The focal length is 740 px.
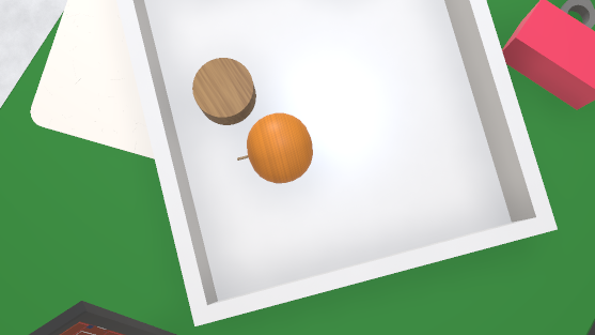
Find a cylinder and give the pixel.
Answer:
(224, 91)

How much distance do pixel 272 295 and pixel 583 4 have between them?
1.272 feet

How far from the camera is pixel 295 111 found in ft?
2.232

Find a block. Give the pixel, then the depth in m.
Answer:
(563, 55), 0.625 m

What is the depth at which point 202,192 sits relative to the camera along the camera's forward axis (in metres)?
0.672

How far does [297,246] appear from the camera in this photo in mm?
664

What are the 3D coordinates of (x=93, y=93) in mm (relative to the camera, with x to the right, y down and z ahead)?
(-190, -69, 688)

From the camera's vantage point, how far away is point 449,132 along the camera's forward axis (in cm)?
67.6

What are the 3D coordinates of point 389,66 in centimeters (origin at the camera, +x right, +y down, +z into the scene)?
(8.5, -9.3, 68.5)

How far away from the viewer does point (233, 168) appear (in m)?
0.674

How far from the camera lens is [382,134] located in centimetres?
67.7

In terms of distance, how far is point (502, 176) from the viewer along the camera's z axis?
0.655 metres

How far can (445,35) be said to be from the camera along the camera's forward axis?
2.258 ft
